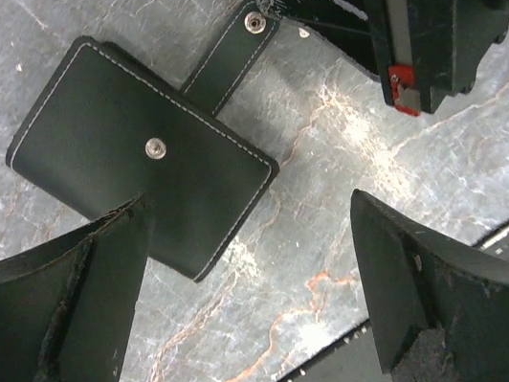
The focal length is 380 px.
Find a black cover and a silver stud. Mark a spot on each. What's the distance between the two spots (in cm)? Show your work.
Black cover: pixel (102, 105), depth ≈ 16.2 cm
Silver stud: pixel (156, 146), depth ≈ 16.7 cm
Difference in the image plane ≈ 2.8 cm
Depth difference = 16.7 - 16.2 = 0.5 cm
Straight-line distance = √(difference in the image plane² + depth difference²) = √(2.8² + 0.5²) = 2.8 cm
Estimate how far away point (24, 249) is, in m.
0.193
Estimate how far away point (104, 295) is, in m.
0.101
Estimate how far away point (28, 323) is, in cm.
6.7
